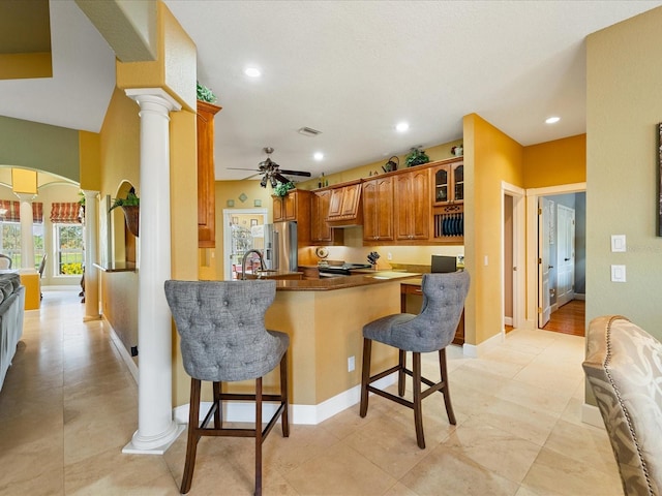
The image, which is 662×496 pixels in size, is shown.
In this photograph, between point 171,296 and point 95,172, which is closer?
point 171,296

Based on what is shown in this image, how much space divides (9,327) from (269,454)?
107 inches

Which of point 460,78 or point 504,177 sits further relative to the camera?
point 504,177

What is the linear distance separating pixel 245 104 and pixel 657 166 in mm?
3422

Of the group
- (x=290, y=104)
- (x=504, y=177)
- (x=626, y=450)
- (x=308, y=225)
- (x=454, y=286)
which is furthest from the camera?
(x=308, y=225)

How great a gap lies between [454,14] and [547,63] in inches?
44.3

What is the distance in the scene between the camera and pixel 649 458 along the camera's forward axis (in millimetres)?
699

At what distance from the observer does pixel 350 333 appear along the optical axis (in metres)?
2.39

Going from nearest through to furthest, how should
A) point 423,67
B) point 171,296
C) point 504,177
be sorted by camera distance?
point 171,296, point 423,67, point 504,177

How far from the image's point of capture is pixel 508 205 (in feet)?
15.2

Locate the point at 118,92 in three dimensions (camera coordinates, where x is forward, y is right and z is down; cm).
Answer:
(313, -223, -163)

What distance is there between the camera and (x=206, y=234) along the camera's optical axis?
238cm

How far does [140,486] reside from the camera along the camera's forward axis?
5.27 feet

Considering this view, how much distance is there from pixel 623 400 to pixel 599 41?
2.61 m

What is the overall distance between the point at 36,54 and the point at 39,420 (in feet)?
11.5

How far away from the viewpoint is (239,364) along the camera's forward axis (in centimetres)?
156

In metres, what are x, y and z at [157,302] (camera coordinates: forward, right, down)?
(1.93, -1.12, 0.35)

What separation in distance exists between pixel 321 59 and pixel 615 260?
8.65 feet

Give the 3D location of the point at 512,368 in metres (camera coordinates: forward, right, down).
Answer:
(3.15, 1.92, 1.27)

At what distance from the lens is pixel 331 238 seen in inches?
235

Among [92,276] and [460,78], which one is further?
[92,276]

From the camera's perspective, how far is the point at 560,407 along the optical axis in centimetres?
239

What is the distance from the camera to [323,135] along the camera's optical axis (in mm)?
4141
